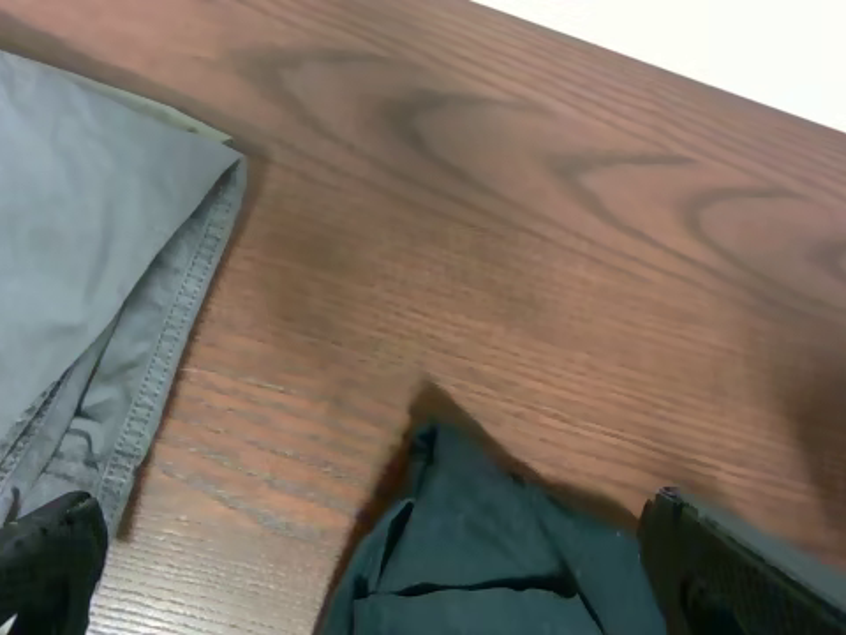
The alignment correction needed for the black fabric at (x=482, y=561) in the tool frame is six centimetres right and seventeen centimetres down.
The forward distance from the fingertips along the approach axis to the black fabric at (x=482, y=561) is fourteen centimetres.
